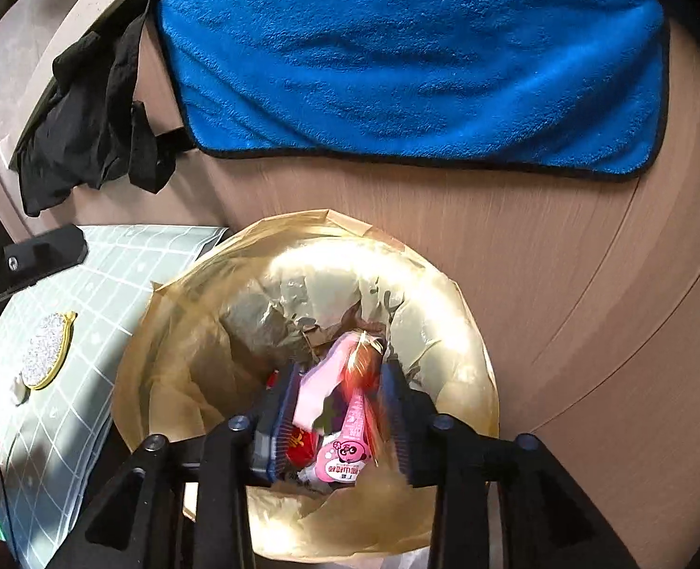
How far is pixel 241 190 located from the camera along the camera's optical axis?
24.7 cm

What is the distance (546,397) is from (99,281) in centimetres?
65.8

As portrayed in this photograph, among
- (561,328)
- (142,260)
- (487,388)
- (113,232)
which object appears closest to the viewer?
(487,388)

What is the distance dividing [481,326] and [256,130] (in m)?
0.277

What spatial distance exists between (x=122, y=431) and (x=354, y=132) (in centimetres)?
25.9

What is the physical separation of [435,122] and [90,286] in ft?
1.378

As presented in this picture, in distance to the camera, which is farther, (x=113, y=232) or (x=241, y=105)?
(x=113, y=232)

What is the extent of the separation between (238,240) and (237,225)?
85mm

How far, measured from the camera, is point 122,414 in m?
0.144

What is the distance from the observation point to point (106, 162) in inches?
9.32

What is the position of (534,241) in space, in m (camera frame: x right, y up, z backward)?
(0.145, 0.034, -0.193)

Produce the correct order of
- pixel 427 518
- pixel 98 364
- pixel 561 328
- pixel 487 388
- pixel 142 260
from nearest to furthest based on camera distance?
pixel 427 518 → pixel 487 388 → pixel 98 364 → pixel 561 328 → pixel 142 260

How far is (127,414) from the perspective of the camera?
147 mm

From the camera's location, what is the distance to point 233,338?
0.767ft

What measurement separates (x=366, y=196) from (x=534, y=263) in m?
0.149

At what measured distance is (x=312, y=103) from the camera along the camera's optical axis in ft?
0.523

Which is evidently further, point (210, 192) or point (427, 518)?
point (210, 192)

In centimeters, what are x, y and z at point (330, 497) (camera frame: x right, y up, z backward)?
(-1.0, -12.0, -13.2)

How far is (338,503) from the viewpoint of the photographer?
0.123 meters

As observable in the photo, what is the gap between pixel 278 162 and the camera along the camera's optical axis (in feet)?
0.702

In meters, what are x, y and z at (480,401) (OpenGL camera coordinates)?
(0.075, -0.066, -0.145)

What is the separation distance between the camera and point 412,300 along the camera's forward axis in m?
0.199

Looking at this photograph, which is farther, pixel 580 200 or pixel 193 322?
pixel 193 322
